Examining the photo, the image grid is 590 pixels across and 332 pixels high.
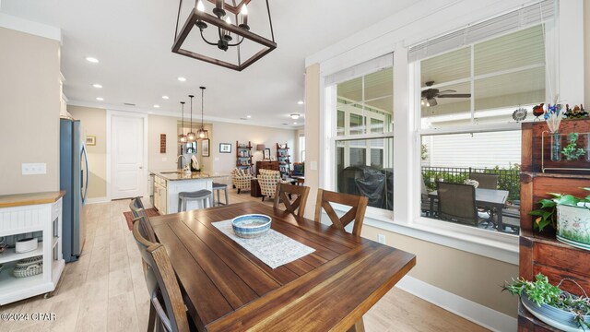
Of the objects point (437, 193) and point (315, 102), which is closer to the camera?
point (437, 193)

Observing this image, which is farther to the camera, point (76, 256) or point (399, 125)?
point (76, 256)

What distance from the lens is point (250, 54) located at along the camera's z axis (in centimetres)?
294

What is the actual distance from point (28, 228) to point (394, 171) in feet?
10.9

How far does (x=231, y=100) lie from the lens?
17.4 feet

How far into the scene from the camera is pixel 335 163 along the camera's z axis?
9.20ft

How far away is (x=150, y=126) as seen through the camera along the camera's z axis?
6.34 meters

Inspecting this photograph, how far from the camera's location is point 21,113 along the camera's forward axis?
216 cm

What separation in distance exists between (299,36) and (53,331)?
3.34 meters

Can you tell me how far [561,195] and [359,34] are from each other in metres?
2.12

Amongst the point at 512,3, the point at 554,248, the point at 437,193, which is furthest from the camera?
the point at 437,193

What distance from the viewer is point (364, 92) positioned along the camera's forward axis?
252 cm

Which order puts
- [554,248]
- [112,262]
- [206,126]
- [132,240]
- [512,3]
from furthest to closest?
[206,126] → [132,240] → [112,262] → [512,3] → [554,248]

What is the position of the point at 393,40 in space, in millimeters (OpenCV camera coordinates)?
(952, -1220, 2111)

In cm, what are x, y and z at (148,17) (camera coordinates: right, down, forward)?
(-144, -146, 215)

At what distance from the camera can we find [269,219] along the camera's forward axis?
1443mm

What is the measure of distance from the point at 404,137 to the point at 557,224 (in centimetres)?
116

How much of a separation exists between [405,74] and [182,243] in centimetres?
225

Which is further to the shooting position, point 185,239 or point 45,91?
point 45,91

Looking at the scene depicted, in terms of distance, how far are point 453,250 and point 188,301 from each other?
1.95m

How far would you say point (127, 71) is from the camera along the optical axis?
3.50 meters

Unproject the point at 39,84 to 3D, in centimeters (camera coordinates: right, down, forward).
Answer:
(-261, -83, 222)

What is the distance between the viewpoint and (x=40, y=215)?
191 centimetres
